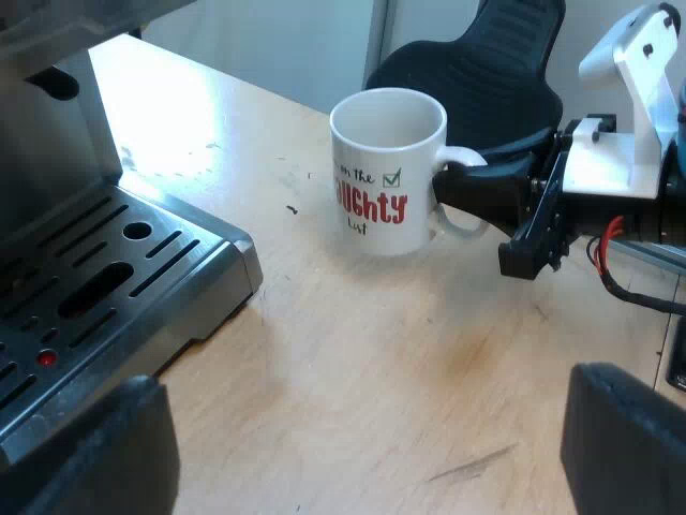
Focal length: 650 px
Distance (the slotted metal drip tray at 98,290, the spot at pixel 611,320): 15.3 inches.
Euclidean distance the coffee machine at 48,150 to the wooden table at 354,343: 9.6 inches.
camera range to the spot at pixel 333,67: 56.0 inches.
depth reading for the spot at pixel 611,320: 20.8 inches.
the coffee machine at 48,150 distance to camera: 16.7 inches.
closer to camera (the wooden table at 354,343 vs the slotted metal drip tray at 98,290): The slotted metal drip tray.
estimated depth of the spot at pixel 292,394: 17.2 inches.
